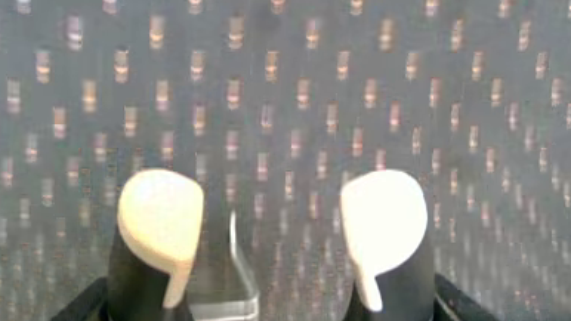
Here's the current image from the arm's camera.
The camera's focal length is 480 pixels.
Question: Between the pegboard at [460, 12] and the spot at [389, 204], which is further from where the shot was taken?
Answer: The farther one is the pegboard at [460, 12].

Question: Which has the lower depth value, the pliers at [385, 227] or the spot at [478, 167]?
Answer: The pliers at [385, 227] is the nearer one.

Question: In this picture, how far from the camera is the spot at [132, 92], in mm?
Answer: Looks like 165 millimeters.

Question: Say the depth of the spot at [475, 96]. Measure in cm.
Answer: Its depth is about 18.7 centimeters.

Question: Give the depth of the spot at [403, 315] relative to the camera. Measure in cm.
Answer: Estimated at 8.1 centimeters.

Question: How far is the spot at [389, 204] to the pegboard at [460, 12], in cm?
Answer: About 11.1 centimeters apart.

